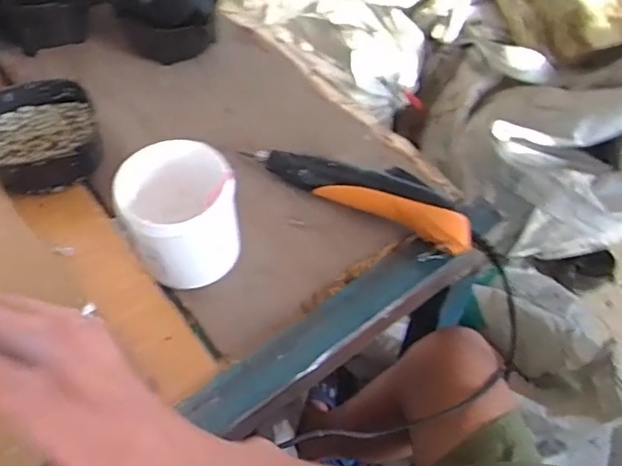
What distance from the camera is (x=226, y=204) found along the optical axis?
0.53 meters

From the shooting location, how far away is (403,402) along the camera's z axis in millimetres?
703

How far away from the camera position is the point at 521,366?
1.06m

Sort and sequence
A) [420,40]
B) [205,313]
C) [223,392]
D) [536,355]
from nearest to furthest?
[223,392], [205,313], [536,355], [420,40]

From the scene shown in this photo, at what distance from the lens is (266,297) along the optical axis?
0.57m

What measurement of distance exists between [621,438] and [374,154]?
0.98m

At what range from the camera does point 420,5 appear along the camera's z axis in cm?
171.6

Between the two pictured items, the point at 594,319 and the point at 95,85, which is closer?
the point at 95,85

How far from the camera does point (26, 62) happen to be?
0.76m

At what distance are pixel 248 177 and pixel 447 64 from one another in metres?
1.20

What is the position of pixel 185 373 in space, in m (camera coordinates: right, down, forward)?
(-0.107, 0.120, 0.517)

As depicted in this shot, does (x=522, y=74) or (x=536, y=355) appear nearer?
(x=536, y=355)

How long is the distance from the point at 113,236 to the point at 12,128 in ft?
0.60

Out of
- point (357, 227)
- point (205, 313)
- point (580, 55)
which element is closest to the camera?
point (205, 313)

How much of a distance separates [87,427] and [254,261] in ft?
1.18

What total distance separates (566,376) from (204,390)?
75.8 centimetres

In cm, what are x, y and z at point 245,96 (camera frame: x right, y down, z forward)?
(-8.0, -16.6, 73.5)

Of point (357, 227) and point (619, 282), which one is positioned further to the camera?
point (619, 282)

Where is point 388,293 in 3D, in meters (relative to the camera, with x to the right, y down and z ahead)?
(0.074, 0.058, 0.583)

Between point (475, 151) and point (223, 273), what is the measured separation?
103.4cm

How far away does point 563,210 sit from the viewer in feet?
4.42

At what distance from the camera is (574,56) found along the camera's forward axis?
5.781 feet

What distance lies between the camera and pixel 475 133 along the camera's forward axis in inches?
56.96
